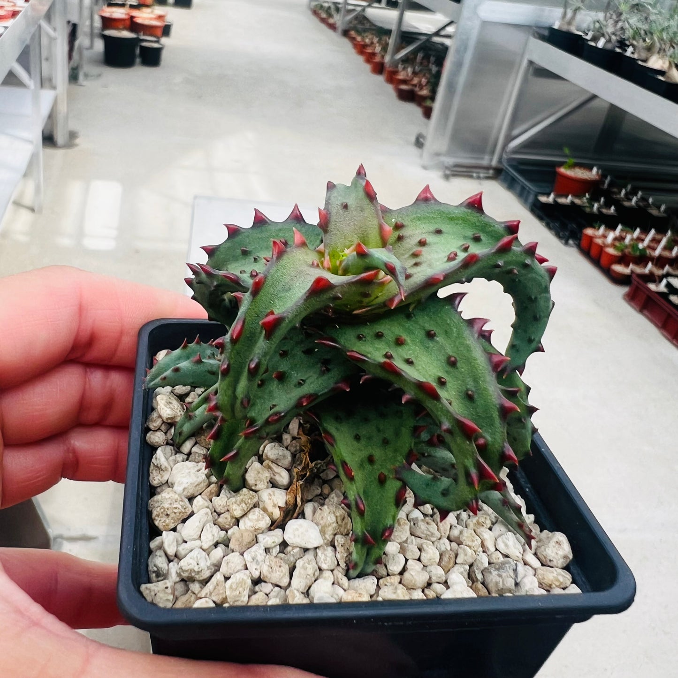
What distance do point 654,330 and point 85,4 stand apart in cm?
439

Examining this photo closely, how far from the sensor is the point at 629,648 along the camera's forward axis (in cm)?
124

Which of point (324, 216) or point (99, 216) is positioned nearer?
point (324, 216)

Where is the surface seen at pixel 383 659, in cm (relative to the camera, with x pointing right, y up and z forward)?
(4, -27, 54)

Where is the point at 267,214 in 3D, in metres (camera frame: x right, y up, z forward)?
(-0.15, 0.27, 1.39)

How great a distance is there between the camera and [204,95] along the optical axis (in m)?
3.88

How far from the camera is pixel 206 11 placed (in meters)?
6.40

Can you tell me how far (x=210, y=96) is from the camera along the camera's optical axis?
3877 millimetres

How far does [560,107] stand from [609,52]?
1.90 feet

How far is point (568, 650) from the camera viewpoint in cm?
121

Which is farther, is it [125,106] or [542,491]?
[125,106]

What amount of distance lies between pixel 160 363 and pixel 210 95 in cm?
362

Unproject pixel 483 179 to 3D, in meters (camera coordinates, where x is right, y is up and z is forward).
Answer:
(0.74, 0.82, 3.32)

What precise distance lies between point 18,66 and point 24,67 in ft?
1.87

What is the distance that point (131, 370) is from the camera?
86 cm

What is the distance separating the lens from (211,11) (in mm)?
6449

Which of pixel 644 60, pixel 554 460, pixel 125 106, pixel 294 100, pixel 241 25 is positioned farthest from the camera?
pixel 241 25

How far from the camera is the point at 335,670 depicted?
21.9 inches

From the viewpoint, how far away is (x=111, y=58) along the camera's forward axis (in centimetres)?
412

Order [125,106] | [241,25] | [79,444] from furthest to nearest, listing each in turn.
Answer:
[241,25] > [125,106] > [79,444]

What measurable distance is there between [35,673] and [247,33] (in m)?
6.08

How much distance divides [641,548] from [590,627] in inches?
10.8

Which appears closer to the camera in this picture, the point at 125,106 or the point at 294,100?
the point at 125,106
